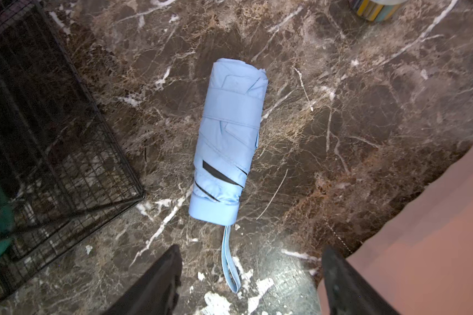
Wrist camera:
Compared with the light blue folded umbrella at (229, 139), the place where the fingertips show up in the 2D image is lower.
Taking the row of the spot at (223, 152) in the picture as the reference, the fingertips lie below it.
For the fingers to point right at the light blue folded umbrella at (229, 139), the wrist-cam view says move up.
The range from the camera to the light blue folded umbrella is 7.2 in.
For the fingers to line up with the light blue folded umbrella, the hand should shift 0.8 in left.
